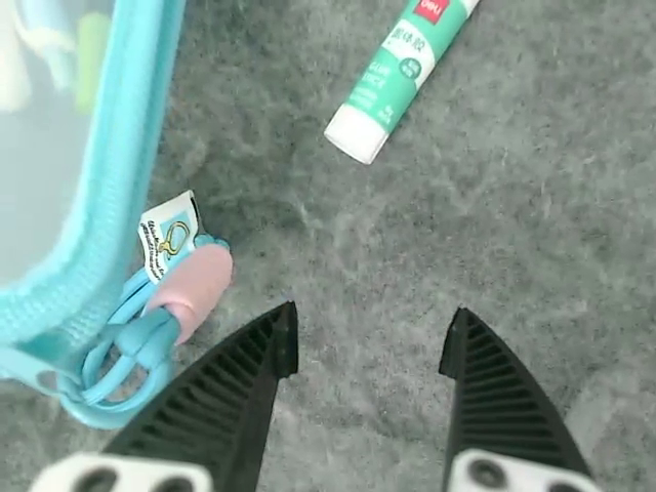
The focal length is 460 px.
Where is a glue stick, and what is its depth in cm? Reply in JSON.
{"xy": [395, 77], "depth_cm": 15.7}
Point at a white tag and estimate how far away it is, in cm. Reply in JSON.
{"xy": [169, 236], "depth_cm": 17.7}
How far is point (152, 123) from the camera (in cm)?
11.5
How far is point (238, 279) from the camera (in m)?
0.182
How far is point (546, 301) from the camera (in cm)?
18.0
